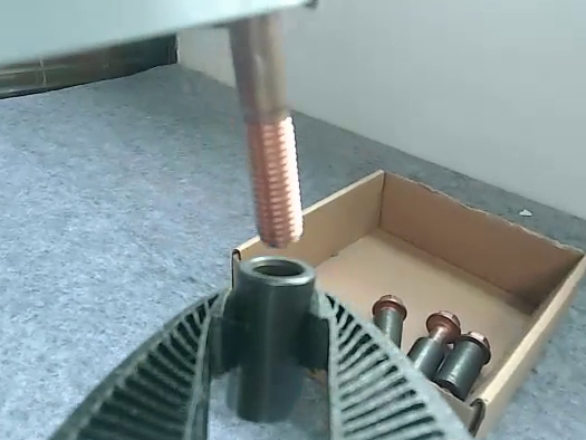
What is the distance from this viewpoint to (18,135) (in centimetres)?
52.1

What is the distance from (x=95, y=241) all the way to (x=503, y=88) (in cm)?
36.4

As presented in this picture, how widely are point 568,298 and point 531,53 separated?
235mm

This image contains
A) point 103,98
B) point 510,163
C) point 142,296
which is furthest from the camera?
point 103,98

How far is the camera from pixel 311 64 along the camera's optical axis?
581 mm

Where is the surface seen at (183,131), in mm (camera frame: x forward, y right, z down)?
(558, -121, -99)

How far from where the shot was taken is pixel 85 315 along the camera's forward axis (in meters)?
0.307

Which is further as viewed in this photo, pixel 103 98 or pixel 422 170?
pixel 103 98

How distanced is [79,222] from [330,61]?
0.323 metres

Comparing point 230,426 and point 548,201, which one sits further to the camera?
point 548,201

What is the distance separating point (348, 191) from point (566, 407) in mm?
179

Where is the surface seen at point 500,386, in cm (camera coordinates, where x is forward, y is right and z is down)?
(21.1, 8.6, 6.9)

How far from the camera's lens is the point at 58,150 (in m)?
0.498

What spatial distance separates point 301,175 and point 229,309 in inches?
14.70

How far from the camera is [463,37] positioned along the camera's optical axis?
44.9 centimetres

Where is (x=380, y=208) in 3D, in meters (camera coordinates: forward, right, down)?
(0.393, 0.068, -0.009)

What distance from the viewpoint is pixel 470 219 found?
1.129ft

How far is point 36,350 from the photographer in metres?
0.283

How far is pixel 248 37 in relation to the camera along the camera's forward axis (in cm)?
8.7

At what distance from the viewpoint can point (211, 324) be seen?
0.108m

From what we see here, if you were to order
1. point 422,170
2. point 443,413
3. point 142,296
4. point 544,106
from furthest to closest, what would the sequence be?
point 422,170, point 544,106, point 142,296, point 443,413

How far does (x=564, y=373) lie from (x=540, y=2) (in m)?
0.286

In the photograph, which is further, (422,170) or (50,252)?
(422,170)
